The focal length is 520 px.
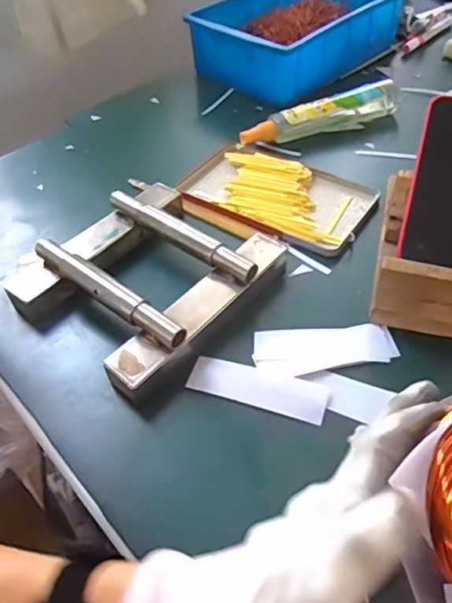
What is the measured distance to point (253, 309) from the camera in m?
0.477

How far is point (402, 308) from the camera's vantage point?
0.434 m

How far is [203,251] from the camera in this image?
0.476 meters

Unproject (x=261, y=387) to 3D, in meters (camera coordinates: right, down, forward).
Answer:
(0.029, 0.068, 0.418)

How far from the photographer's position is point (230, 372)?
0.431 meters

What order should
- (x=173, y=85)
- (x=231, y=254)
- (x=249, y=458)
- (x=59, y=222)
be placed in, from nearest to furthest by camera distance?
(x=249, y=458)
(x=231, y=254)
(x=59, y=222)
(x=173, y=85)

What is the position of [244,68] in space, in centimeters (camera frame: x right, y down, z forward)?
(2.5, -32.0, 71.3)

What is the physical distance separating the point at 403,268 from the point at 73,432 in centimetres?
28.7

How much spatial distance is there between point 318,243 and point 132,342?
0.216 m

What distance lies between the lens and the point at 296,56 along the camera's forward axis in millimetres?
670

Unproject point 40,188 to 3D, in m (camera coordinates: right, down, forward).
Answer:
(-0.219, -0.134, 0.613)

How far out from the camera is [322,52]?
70.2 cm

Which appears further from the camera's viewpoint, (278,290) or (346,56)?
(346,56)

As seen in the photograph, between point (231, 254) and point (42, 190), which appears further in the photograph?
point (42, 190)

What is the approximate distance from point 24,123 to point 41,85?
0.104 meters

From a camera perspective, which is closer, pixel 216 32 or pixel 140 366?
pixel 140 366

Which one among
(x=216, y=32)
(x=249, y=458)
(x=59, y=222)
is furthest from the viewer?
(x=216, y=32)

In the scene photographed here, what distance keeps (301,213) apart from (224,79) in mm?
309

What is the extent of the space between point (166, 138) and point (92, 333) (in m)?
0.380

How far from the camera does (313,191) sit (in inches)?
22.84

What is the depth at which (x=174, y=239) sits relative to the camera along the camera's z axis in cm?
49.1

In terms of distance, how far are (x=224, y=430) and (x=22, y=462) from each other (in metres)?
0.442

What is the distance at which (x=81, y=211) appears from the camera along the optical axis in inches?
24.05
